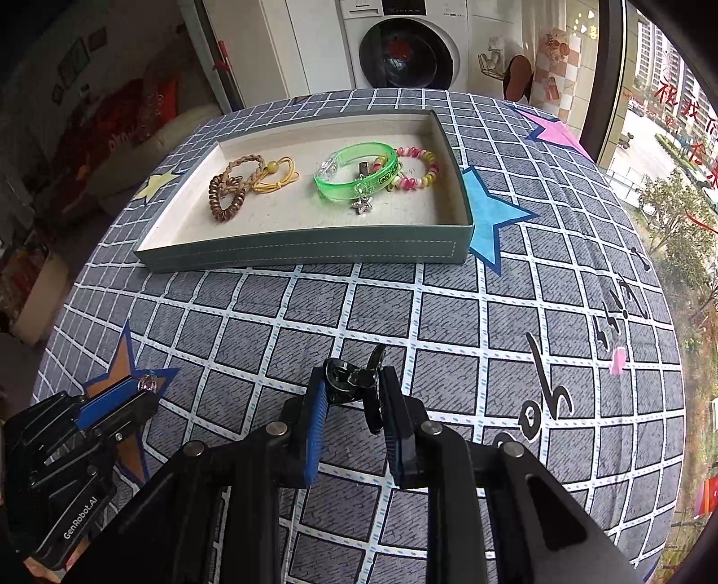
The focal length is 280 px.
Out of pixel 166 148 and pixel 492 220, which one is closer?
pixel 492 220

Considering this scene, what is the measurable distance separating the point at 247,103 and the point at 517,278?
1.323 meters

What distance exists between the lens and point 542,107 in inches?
24.67

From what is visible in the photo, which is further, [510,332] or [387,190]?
[387,190]

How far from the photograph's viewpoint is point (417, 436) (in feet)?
0.240

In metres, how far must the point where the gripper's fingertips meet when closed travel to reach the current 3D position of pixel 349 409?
0.024

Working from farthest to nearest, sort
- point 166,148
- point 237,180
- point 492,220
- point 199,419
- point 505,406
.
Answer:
1. point 166,148
2. point 237,180
3. point 492,220
4. point 199,419
5. point 505,406

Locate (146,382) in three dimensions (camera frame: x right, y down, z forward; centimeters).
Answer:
(-13.6, 5.0, 14.1)

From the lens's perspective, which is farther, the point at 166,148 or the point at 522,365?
the point at 166,148

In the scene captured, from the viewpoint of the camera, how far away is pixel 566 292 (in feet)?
0.503

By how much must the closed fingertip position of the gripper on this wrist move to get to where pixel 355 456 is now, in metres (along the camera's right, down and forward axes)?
(0.001, 0.041, 0.000)

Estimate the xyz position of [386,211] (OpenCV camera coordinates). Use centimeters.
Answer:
(2.8, -7.5, 21.0)

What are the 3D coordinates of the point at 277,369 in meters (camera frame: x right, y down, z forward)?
(-0.045, 0.038, 0.161)

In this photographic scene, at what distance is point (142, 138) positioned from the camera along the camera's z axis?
1.097 metres

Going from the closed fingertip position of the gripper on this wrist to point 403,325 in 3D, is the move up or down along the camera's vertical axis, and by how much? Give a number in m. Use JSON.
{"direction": "up", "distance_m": 0.025}

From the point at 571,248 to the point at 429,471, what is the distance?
0.703ft

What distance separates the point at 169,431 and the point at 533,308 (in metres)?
0.260

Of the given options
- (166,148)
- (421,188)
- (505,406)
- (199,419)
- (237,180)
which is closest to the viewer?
(505,406)

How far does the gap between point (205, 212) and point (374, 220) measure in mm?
189

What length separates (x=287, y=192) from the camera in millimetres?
244

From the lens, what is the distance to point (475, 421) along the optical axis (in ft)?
0.419

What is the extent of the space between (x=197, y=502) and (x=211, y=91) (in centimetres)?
162.7

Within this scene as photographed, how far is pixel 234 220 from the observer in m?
0.239

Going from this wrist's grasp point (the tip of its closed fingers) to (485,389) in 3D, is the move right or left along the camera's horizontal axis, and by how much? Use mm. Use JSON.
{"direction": "right", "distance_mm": 73}

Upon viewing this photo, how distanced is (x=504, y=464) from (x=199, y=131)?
2.305ft

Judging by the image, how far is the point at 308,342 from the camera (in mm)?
166

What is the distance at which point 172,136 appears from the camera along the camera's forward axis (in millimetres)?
826
